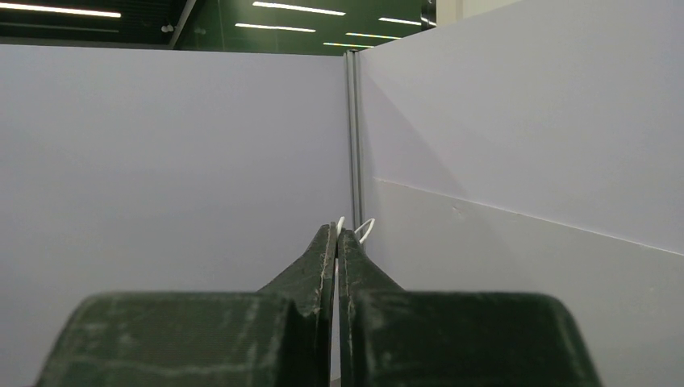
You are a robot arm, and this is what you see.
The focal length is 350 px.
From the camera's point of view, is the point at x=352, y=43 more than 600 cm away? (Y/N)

N

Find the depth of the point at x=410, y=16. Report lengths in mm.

approx. 3886 mm

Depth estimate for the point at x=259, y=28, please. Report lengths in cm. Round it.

approx. 324 cm

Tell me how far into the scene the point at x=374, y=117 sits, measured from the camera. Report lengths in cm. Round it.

approx. 95 cm

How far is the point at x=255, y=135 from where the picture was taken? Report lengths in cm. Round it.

approx. 88 cm

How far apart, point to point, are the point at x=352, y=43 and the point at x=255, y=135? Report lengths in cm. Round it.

approx. 316 cm

